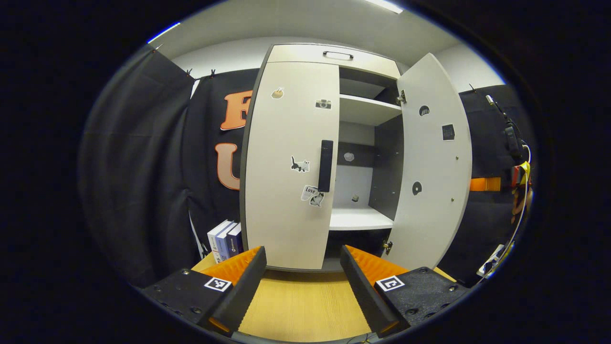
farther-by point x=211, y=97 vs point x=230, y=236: 38.7 centimetres
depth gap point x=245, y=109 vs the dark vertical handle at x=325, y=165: 45.2 centimetres
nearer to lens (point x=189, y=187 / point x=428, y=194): Point x=428, y=194
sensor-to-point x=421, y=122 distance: 32.3 centimetres
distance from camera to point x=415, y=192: 36.2 centimetres
